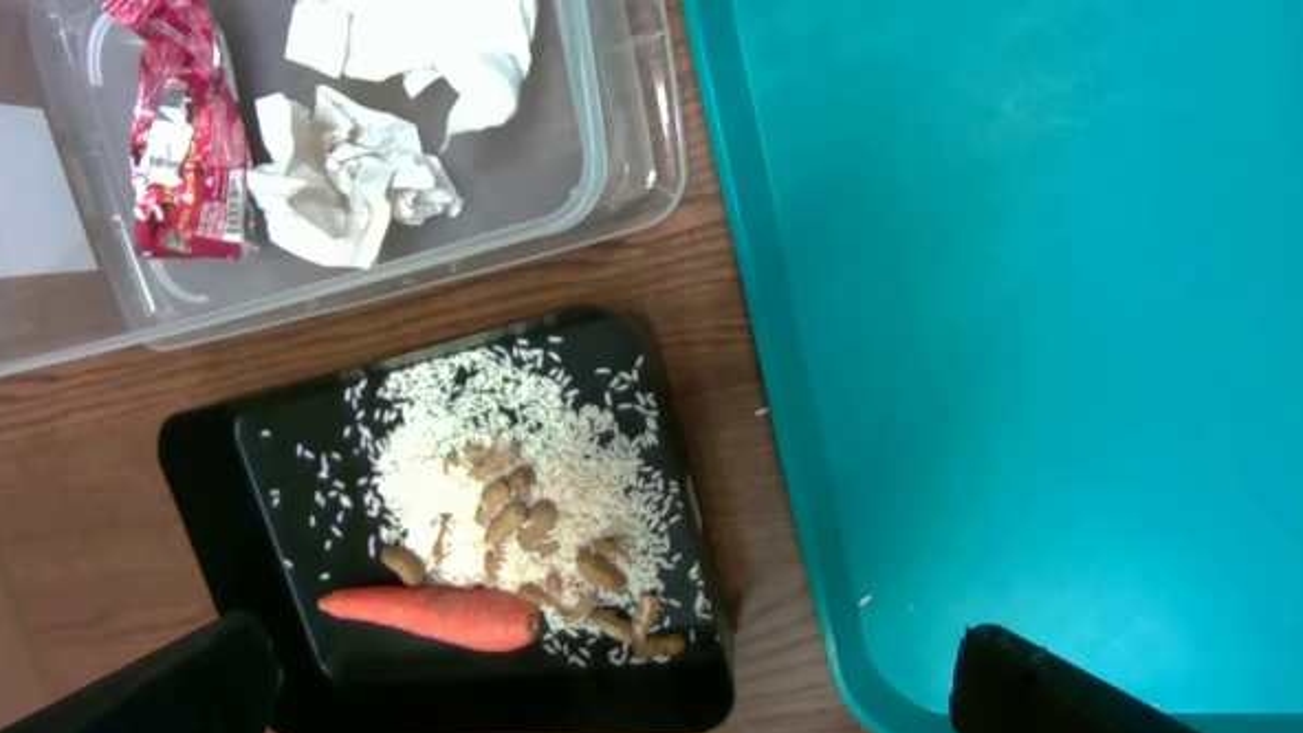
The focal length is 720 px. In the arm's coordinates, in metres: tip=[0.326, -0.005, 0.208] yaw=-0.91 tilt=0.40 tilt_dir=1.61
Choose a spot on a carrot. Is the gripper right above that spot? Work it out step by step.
Carrot: pixel (485, 619)
Going straight down, the gripper lands at: (779, 376)
Error right in the picture: about -0.131 m
Error up in the picture: about -0.128 m
Picture right, in the arm's axes = (cos(yaw), sin(yaw)) = (cos(-0.91), sin(-0.91)) = (0.614, -0.790)
Picture up, in the arm's axes = (-sin(yaw), cos(yaw)) = (0.790, 0.614)
Move = error right * picture right + error up * picture up = -0.131 * (0.614, -0.790) + (-0.128) * (0.790, 0.614) = (-0.182, 0.025) m
Target = tip + move = (0.326, -0.005) + (-0.182, 0.025) = (0.144, 0.020) m
Distance to move = sqrt((-0.182)^2 + 0.025^2) = 0.184 m
Lined up (within 0.02 m)? 0.184 >= 0.02, so no
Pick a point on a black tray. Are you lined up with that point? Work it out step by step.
Black tray: pixel (381, 683)
Going straight down, the gripper lands at: (779, 376)
Error right in the picture: about -0.211 m
Error up in the picture: about -0.195 m
Picture right, in the arm's axes = (cos(yaw), sin(yaw)) = (cos(-0.91), sin(-0.91)) = (0.614, -0.790)
Picture up, in the arm's axes = (-sin(yaw), cos(yaw)) = (0.790, 0.614)
Move = error right * picture right + error up * picture up = -0.211 * (0.614, -0.790) + (-0.195) * (0.790, 0.614) = (-0.284, 0.047) m
Target = tip + move = (0.326, -0.005) + (-0.284, 0.047) = (0.042, 0.042) m
Distance to move = sqrt((-0.284)^2 + 0.047^2) = 0.288 m
Lined up (within 0.02 m)? 0.288 >= 0.02, so no
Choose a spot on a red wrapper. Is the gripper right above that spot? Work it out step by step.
Red wrapper: pixel (190, 161)
Going straight down, the gripper lands at: (779, 376)
Error right in the picture: about -0.272 m
Error up in the picture: about 0.086 m
Picture right, in the arm's axes = (cos(yaw), sin(yaw)) = (cos(-0.91), sin(-0.91)) = (0.614, -0.790)
Picture up, in the arm's axes = (-sin(yaw), cos(yaw)) = (0.790, 0.614)
Move = error right * picture right + error up * picture up = -0.272 * (0.614, -0.790) + 0.086 * (0.790, 0.614) = (-0.099, 0.268) m
Target = tip + move = (0.326, -0.005) + (-0.099, 0.268) = (0.227, 0.263) m
Distance to move = sqrt((-0.099)^2 + 0.268^2) = 0.286 m
Lined up (within 0.02 m)? 0.286 >= 0.02, so no
